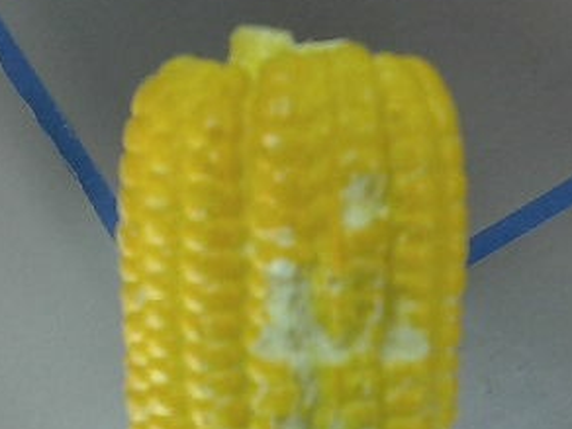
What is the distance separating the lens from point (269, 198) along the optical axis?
0.392ft

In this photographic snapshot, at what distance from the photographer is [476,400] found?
1.259 feet

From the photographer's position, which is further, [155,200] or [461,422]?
[461,422]

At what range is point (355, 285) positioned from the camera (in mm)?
122

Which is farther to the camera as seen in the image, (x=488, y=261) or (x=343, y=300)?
(x=488, y=261)

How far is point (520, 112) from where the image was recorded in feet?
1.218

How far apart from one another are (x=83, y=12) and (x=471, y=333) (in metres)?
0.203

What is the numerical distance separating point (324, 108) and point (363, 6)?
0.825 ft

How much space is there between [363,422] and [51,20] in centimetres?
27.2

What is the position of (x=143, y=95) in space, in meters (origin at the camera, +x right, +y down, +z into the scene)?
(-0.021, -0.017, 0.132)

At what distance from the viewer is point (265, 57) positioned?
0.130 m

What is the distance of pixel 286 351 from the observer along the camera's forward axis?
122 millimetres

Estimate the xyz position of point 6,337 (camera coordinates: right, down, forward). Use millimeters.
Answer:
(-116, 51, 368)

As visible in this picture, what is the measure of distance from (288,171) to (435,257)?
0.024 m

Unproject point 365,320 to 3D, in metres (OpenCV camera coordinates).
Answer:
(0.011, 0.014, 0.124)

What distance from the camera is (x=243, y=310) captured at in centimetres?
12.3

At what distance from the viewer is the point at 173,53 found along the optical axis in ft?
1.182

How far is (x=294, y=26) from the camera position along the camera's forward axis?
1.188ft

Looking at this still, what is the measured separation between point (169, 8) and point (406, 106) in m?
0.249

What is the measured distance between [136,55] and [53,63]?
0.107ft

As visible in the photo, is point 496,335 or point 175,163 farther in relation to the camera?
point 496,335
